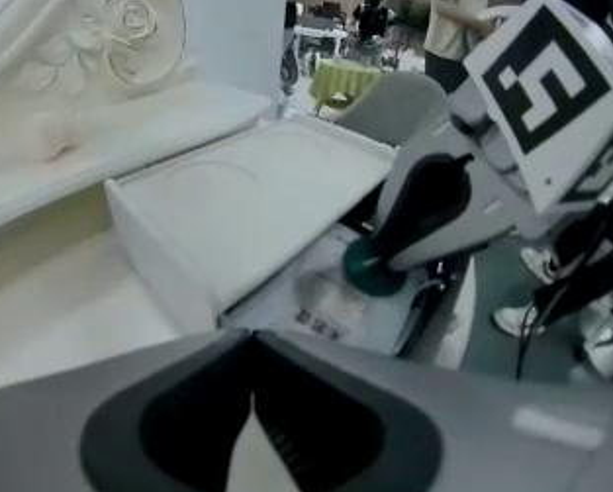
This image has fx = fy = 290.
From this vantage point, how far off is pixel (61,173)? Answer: 17.4 cm
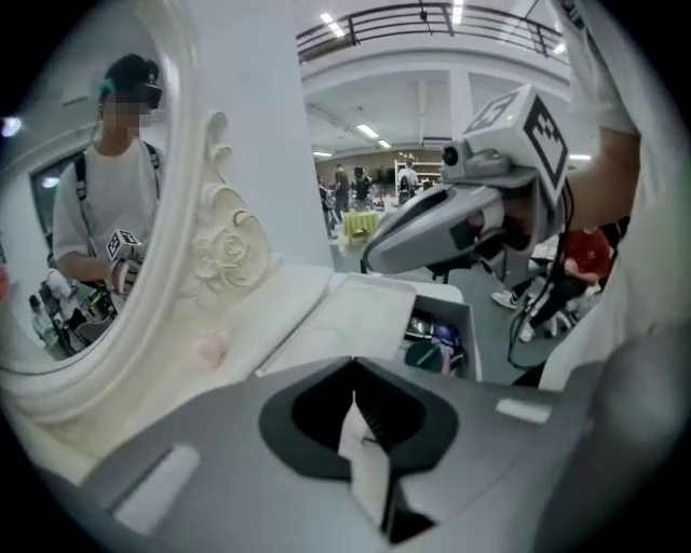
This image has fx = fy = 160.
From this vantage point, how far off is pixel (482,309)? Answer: 125.3 cm
